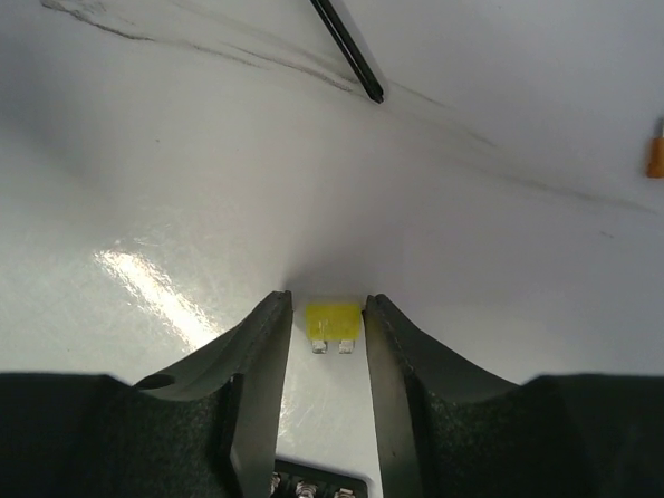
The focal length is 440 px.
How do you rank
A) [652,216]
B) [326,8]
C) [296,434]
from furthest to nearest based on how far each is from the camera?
[296,434], [652,216], [326,8]

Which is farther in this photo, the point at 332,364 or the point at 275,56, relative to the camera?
the point at 332,364

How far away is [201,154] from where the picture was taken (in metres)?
0.139

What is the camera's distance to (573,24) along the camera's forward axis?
0.126 m

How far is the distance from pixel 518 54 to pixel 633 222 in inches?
2.69

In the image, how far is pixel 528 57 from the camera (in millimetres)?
129

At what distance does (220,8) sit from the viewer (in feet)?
0.412

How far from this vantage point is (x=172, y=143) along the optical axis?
0.451ft

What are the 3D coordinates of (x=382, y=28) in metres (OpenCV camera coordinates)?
(0.015, -0.064, 0.127)

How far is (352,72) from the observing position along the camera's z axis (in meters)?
0.131

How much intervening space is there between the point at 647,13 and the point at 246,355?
0.477 ft

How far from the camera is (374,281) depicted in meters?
0.152

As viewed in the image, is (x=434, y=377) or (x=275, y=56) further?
(x=275, y=56)

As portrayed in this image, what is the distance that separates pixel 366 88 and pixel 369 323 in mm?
69

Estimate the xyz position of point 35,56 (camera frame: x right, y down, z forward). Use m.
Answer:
(-0.089, -0.057, 0.130)

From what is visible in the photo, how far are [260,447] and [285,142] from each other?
0.089 metres

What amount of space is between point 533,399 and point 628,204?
5.43 inches

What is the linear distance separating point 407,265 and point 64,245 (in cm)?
11.7

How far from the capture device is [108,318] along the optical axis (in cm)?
15.7

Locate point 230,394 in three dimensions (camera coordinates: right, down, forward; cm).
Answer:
(-1.5, 2.2, 6.6)

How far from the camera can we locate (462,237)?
0.146 meters

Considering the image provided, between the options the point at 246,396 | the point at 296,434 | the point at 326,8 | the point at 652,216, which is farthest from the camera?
the point at 296,434

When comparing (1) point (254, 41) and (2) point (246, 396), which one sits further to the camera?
(1) point (254, 41)
